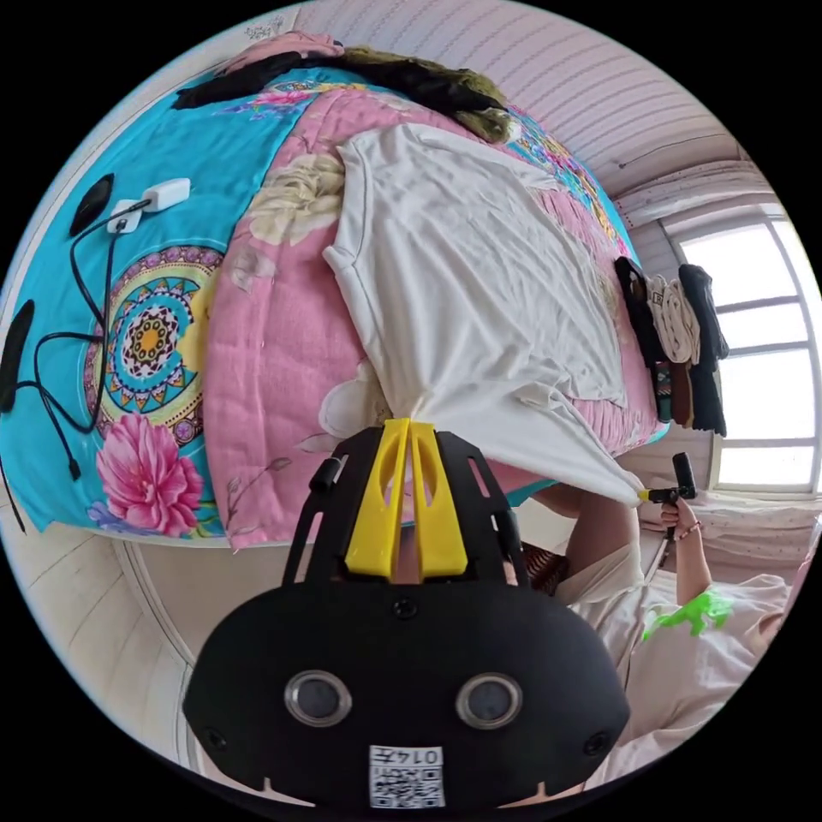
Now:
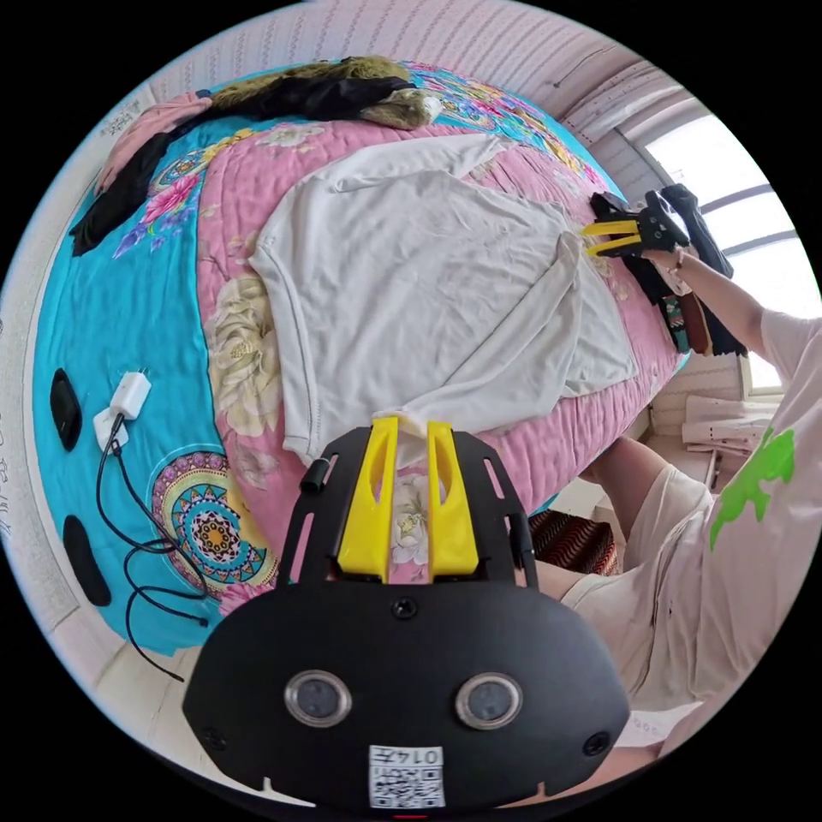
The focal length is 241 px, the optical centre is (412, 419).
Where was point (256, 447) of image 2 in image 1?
[264, 251]
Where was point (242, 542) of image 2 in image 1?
[175, 354]
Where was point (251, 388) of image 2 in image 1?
[289, 213]
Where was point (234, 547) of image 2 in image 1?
[161, 359]
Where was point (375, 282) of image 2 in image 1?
[433, 202]
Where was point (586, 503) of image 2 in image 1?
hidden
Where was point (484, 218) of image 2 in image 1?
[529, 216]
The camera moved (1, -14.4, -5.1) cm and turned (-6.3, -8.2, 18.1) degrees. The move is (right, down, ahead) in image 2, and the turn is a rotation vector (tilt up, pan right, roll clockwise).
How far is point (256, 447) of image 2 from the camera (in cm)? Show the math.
Same point in image 1: (264, 251)
Lens distortion: too large to triangulate
Estimated depth ≈ 20.8 cm
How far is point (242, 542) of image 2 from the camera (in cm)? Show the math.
Same point in image 1: (175, 354)
Lens distortion: too large to triangulate
Estimated depth ≈ 20.6 cm
